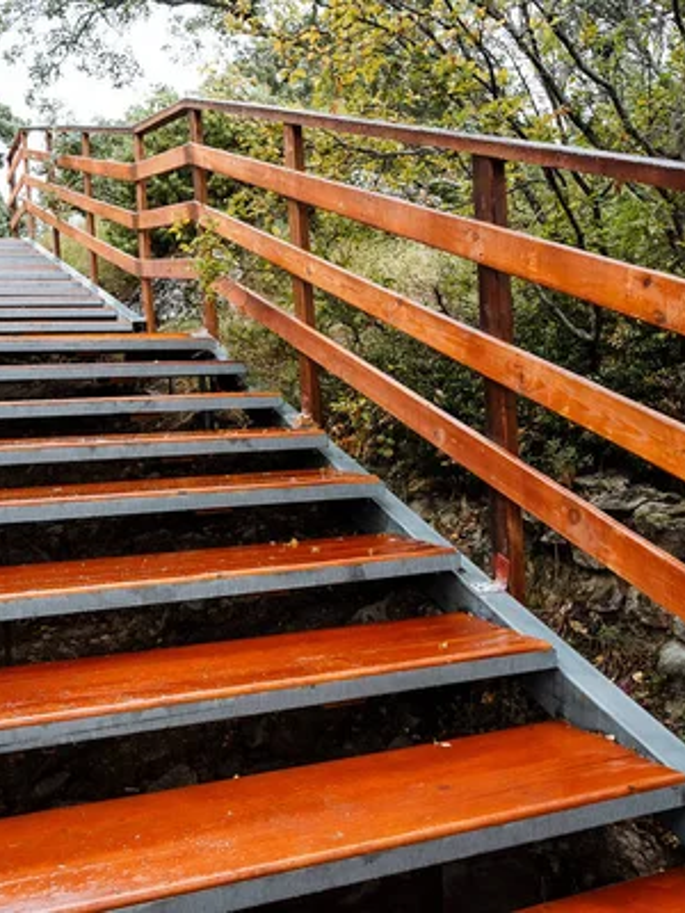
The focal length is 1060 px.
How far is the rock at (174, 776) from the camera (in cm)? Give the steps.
Opposite edges: (149, 782), (198, 774)
Physical size ~ 12.0 cm
Size in the image = sqrt((198 - 149)**2 + (782 - 774)**2) = 50 px
Depth = focal length * physical size / size in the image = 1060 * 12.0 / 50 = 254.4 cm
